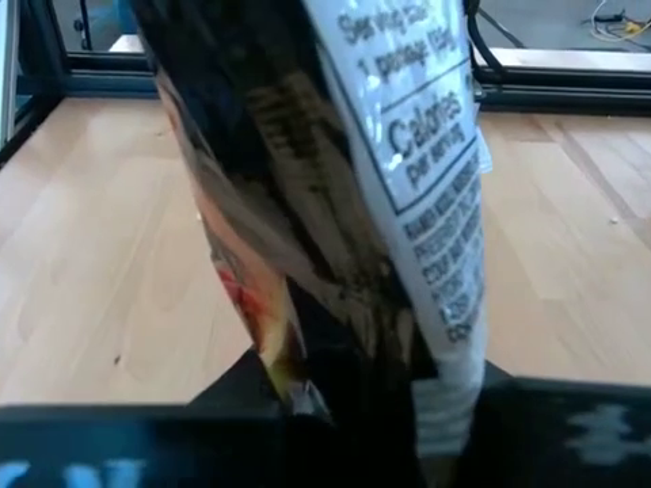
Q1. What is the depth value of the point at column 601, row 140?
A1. 424 millimeters

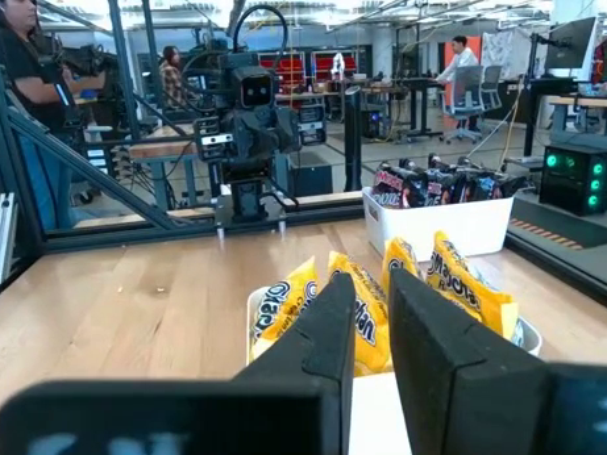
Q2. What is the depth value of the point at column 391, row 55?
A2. 4469 millimeters

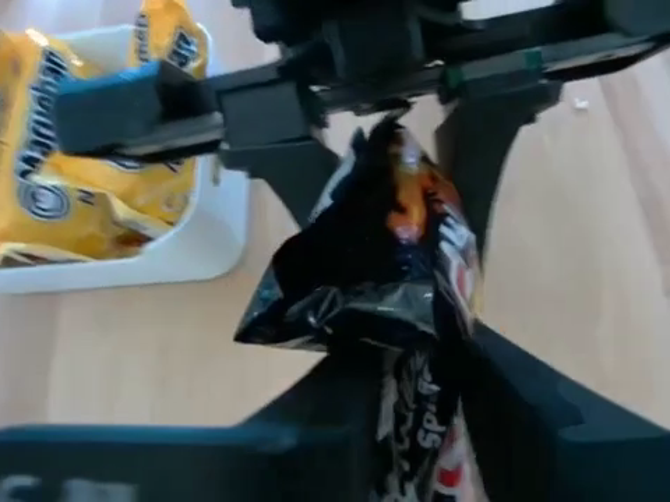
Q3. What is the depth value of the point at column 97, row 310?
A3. 305 millimeters

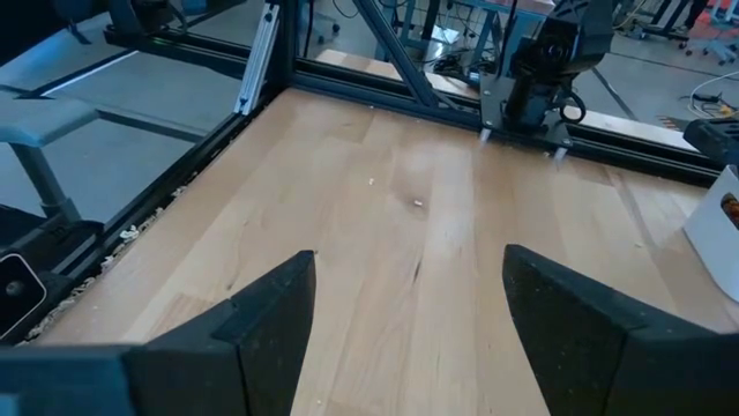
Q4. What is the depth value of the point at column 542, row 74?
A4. 470 millimeters

